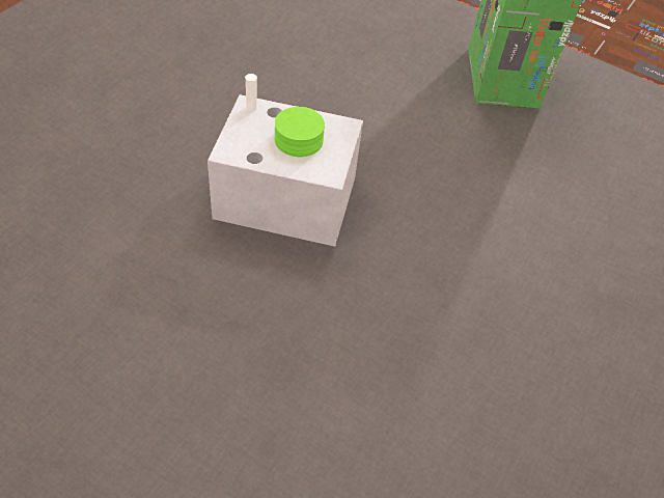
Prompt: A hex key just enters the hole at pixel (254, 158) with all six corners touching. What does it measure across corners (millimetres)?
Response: 12 mm.

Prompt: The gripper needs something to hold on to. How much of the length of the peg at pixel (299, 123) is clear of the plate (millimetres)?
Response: 17 mm.

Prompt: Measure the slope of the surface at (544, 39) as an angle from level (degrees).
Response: 90°.

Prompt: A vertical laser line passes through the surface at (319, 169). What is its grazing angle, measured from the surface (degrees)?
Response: 90°.

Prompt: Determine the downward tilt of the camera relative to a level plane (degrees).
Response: 51°.

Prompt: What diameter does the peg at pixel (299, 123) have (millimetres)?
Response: 37 mm.

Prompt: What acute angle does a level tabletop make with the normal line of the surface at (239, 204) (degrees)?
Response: 0°.

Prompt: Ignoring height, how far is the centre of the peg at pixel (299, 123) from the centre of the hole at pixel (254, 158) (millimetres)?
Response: 38 mm.

